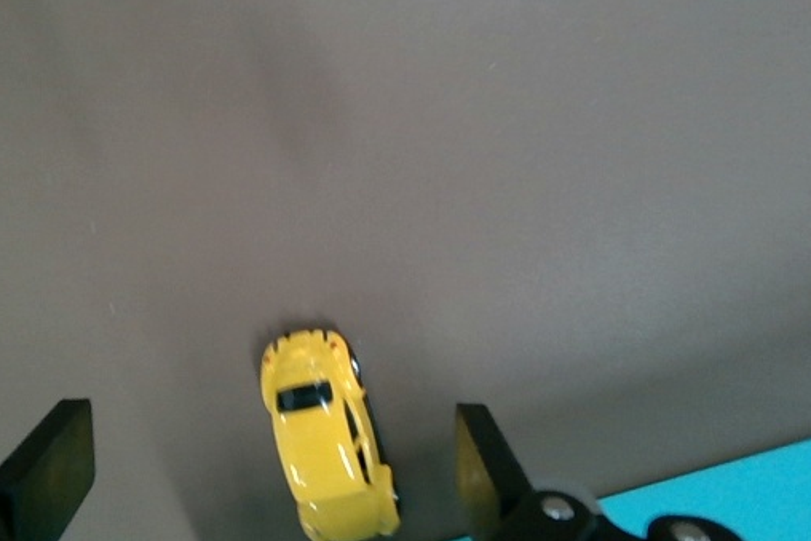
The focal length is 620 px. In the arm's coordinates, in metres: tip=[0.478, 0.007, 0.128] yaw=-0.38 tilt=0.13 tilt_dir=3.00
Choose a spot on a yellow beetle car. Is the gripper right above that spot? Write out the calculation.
Yellow beetle car: pixel (310, 380)
Where the gripper would land: (330, 275)
Gap right in the picture ≈ -0.008 m
Gap up in the picture ≈ -0.043 m
Picture right, in the arm's axes = (cos(yaw), sin(yaw)) = (cos(-0.38), sin(-0.38)) = (0.929, -0.371)
Picture up, in the arm's axes = (-sin(yaw), cos(yaw)) = (0.371, 0.929)
Move = gap right · picture right + gap up · picture up = -0.008 · (0.929, -0.371) + (-0.043) · (0.371, 0.929) = (-0.023, -0.037) m
Target = tip + move = (0.478, 0.007) + (-0.023, -0.037) = (0.455, -0.030) m
Length of the move = √((-0.023)² + (-0.037)²) = 0.044 m
Lined up (within 0.02 m)? 0.044 ≥ 0.02, so no
